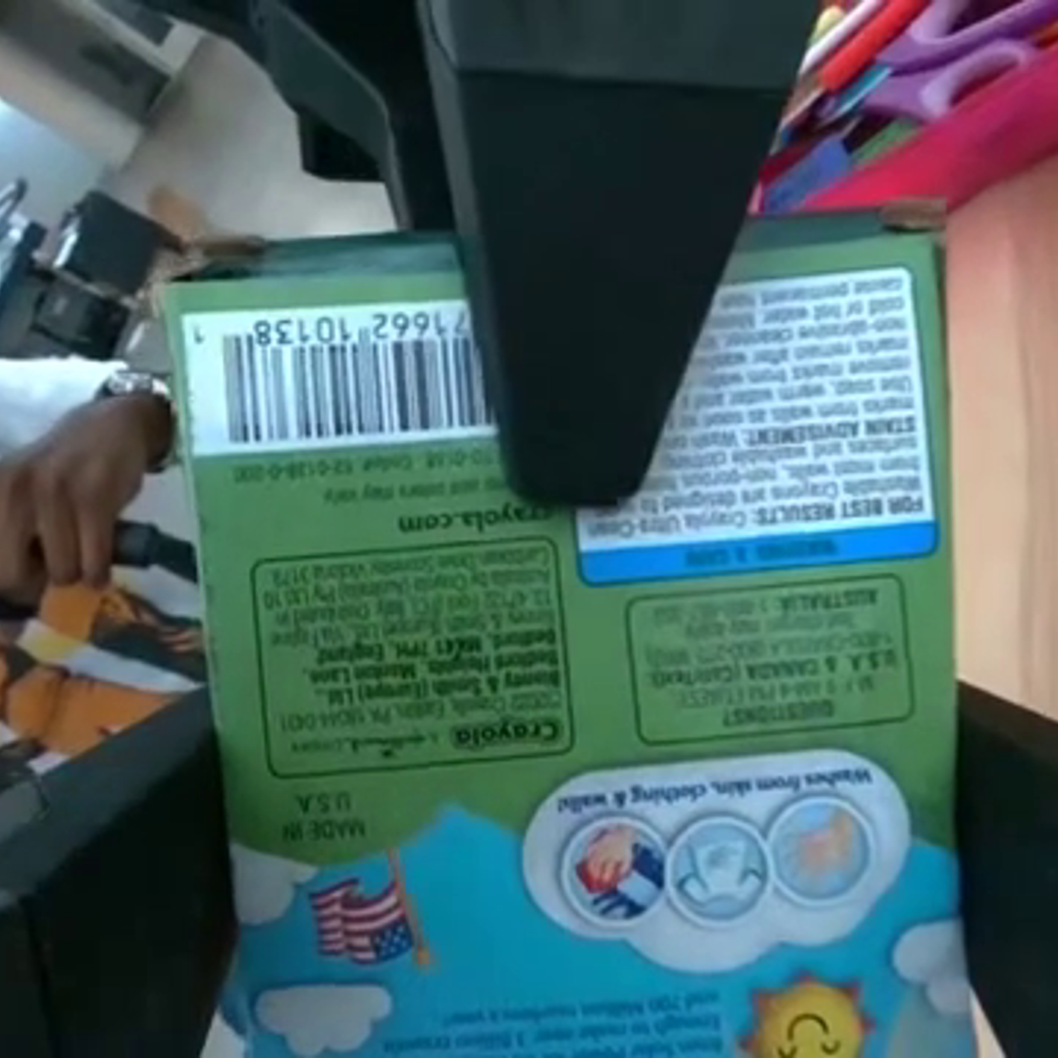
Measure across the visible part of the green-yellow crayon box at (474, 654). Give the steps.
Physical size ≈ 6.7 cm
Edges: (213, 666), (950, 634)
Size in pixels = √((950 - 213)² + (666 - 634)²) = 738 px
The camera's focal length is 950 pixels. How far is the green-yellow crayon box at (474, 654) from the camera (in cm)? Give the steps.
Distance from the camera = focal length · physical size / size in pixels = 950 · 6.7 / 738 = 8.6 cm
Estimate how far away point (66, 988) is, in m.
0.063
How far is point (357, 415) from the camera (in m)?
0.086
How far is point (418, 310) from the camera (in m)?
0.086
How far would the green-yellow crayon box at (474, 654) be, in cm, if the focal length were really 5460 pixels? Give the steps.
Distance from the camera = focal length · physical size / size in pixels = 5460 · 6.7 / 738 = 49.6 cm
